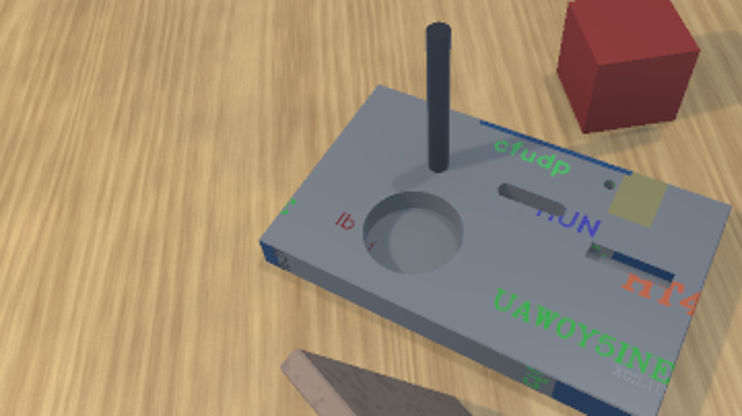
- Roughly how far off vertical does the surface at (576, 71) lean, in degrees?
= 0
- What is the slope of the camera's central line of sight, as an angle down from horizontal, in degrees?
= 53
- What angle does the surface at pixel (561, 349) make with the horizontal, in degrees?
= 0
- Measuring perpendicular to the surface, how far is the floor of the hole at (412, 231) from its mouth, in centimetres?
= 1.0
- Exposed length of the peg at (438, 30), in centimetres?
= 6.2
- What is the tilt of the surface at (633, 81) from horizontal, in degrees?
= 90
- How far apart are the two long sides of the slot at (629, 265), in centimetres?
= 0.6
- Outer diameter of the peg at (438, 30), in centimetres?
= 0.7
